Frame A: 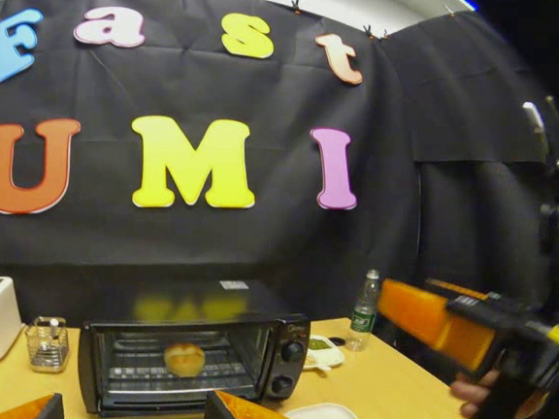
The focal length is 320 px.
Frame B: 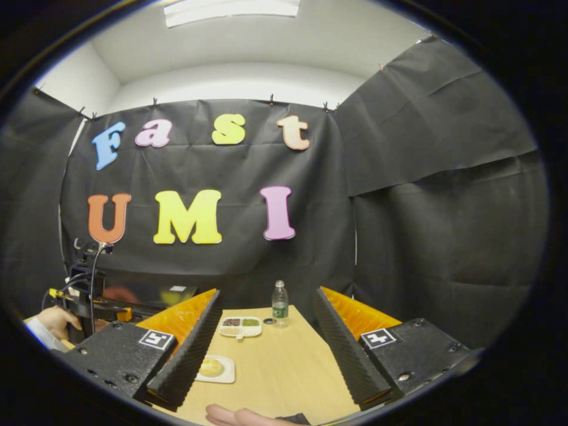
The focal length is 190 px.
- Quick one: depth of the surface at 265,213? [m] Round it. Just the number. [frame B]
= 0.94
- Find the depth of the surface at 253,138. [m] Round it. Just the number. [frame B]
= 1.03
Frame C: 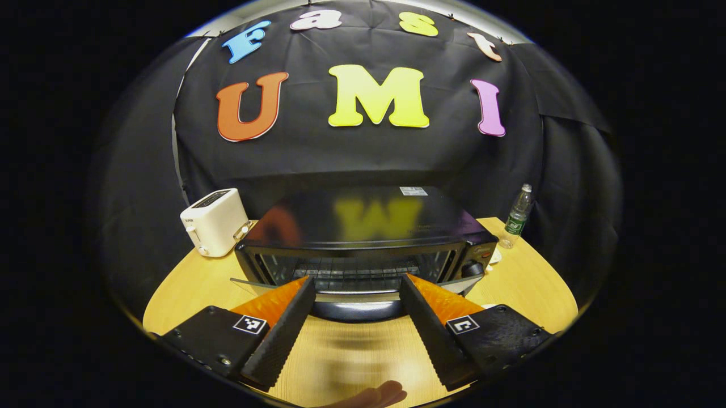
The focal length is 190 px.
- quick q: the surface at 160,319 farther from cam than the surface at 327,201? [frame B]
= No
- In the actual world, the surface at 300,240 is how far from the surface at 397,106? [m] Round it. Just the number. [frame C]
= 0.53
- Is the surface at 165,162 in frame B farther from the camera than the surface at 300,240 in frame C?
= Yes
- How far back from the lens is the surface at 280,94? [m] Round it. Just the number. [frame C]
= 0.44
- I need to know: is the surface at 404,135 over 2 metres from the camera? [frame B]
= No
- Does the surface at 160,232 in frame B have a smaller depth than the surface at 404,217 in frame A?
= Yes
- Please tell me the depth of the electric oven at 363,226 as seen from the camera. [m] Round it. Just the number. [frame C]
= 0.21
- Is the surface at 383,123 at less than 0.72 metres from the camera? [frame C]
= Yes
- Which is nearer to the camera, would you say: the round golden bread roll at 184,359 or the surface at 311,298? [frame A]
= round golden bread roll at 184,359
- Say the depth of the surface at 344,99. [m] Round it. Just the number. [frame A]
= 1.03
